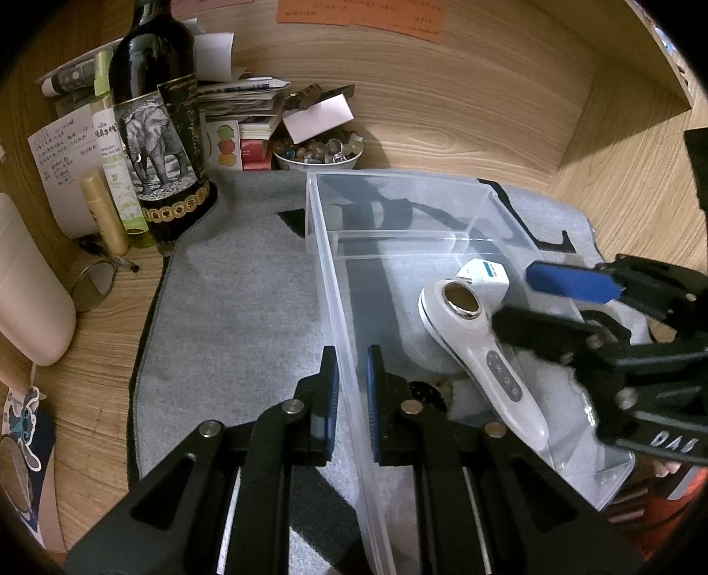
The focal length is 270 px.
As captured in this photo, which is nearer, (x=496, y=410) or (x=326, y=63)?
(x=496, y=410)

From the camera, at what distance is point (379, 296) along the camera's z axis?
21.3 cm

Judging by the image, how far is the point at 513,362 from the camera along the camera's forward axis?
18.9 cm

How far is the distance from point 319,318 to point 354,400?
0.103m

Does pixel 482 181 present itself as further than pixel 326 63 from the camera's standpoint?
Yes

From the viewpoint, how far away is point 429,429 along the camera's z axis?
2.63 inches

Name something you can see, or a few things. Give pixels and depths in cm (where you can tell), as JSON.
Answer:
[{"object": "clear plastic bin", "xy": [401, 190]}, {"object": "green spray bottle", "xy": [115, 168]}, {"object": "dark wine bottle", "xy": [155, 124], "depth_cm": 12.3}, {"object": "small white charger cube", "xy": [485, 272], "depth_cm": 19.0}]

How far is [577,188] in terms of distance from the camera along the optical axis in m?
0.357

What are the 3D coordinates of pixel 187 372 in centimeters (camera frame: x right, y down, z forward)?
(-11.2, 5.7, 15.2)

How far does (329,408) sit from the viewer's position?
0.078 meters

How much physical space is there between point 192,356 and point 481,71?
477 millimetres

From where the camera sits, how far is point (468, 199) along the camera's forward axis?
218 millimetres

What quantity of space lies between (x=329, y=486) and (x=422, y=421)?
0.098m

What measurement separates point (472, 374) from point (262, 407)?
0.137 m

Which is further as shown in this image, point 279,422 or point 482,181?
point 482,181

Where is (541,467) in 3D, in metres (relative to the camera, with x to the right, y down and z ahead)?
(0.049, 0.047, 0.046)

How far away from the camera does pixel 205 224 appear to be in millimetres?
205

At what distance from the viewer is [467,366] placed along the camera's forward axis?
16.5 centimetres
